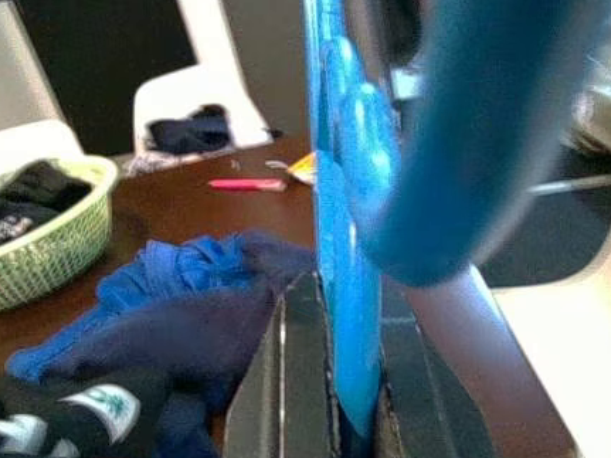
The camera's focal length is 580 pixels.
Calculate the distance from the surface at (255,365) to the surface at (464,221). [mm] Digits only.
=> 44
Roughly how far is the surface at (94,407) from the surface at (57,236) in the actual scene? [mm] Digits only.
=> 375
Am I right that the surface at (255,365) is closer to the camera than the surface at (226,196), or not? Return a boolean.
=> true
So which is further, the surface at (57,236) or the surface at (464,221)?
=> surface at (57,236)
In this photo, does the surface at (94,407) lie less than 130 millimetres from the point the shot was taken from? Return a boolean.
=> false
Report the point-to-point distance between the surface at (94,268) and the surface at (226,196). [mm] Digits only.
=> 206
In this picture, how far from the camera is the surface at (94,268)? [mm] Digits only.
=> 716
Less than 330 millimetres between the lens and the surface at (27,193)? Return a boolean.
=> false
